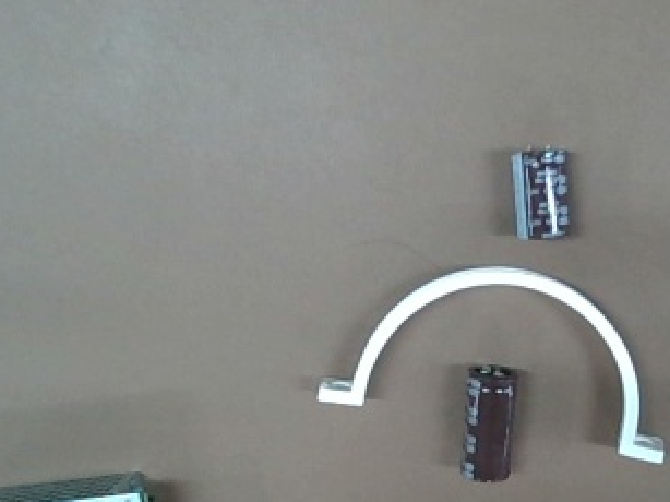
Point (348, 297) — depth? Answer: 49.1 cm
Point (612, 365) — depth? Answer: 47.0 cm
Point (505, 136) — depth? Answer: 46.7 cm
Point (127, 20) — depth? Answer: 49.3 cm
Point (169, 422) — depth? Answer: 51.7 cm
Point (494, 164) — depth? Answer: 47.0 cm
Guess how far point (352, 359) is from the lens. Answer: 49.5 cm
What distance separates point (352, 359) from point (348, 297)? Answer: 3.6 cm
